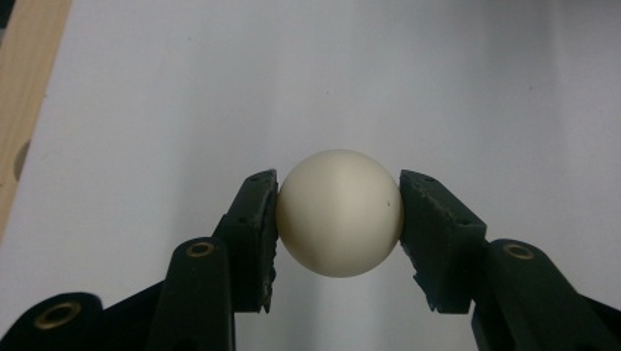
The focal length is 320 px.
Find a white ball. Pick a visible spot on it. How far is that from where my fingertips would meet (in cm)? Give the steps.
Where the fingertips would meet: at (337, 196), depth ≈ 11.4 cm
White ball: at (339, 212), depth ≈ 7.9 cm
Ahead = object depth - fingertip depth = 7.9 - 11.4 = -3.5 cm
Right of the fingertips ≈ -0.3 cm
Down from the fingertips ≈ 0.2 cm
Distance = sqrt(ahead^2 + right^2 + down^2) = sqrt((-3.5)^2 + (-0.3)^2 + 0.2^2) = 3.5 cm
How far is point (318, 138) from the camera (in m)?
0.226
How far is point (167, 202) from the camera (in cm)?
23.3
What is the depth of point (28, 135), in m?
0.291
